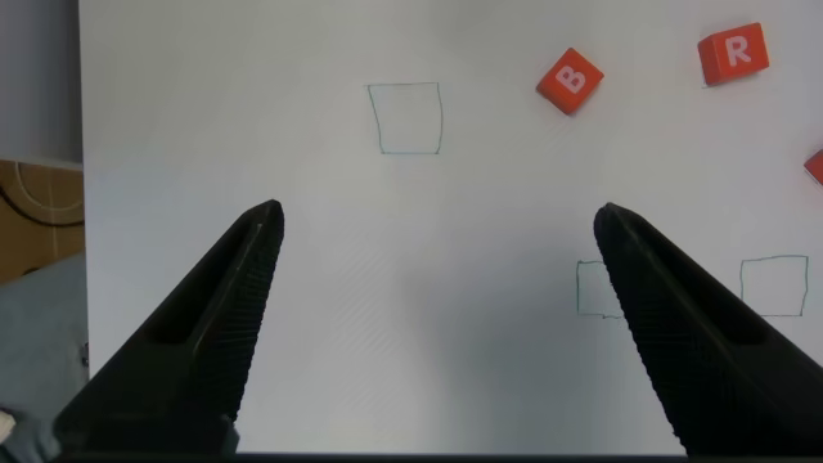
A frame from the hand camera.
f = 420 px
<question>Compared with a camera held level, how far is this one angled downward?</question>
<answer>Around 87 degrees.</answer>
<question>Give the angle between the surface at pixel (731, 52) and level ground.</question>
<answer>Around 4 degrees.</answer>
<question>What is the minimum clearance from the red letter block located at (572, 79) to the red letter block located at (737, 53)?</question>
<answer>Around 6.8 centimetres.</answer>
